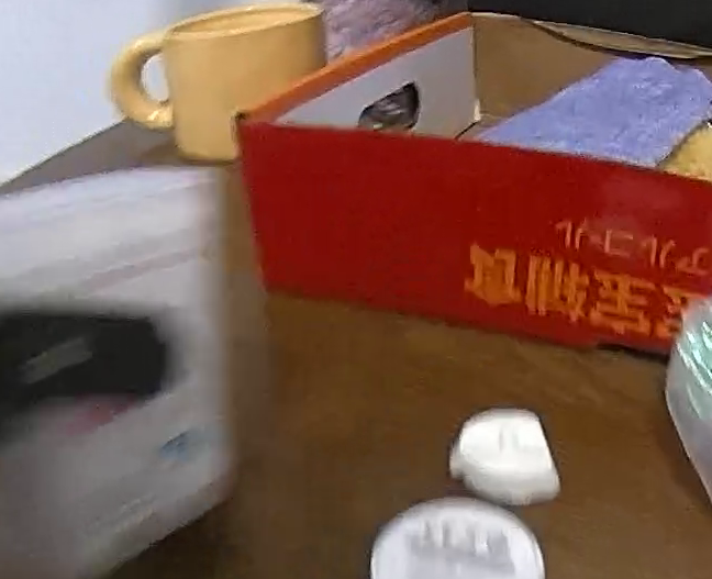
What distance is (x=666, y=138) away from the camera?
303mm

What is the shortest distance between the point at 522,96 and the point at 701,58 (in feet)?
0.344

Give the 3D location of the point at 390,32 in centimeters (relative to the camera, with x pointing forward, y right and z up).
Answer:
(53.5, 1.8, 17.5)

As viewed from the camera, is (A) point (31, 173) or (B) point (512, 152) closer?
(B) point (512, 152)

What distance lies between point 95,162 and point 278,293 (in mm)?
240

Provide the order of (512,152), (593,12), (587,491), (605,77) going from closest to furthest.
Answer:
(587,491) → (512,152) → (605,77) → (593,12)

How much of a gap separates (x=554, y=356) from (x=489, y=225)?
0.161 feet

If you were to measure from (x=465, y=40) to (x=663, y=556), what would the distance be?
0.336 m

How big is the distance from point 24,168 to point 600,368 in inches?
33.85

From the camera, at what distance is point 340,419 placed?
0.801ft

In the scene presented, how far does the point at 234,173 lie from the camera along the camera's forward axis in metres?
0.441

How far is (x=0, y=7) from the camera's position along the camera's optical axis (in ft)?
2.769

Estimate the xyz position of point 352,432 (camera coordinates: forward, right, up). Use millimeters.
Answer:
(238, -1, -42)

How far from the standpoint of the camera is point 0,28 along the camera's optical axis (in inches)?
33.86

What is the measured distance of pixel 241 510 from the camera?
213 mm

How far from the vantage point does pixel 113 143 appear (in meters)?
0.523

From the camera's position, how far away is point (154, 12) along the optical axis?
0.745 meters

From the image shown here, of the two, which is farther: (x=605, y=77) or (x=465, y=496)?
(x=605, y=77)

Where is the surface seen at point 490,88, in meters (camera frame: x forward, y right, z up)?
(0.467, 0.074, 0.120)

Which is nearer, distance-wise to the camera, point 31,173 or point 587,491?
point 587,491

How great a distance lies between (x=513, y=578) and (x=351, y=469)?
0.210ft

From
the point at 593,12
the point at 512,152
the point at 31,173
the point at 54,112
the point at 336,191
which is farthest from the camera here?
the point at 54,112

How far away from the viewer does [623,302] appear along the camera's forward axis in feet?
0.813
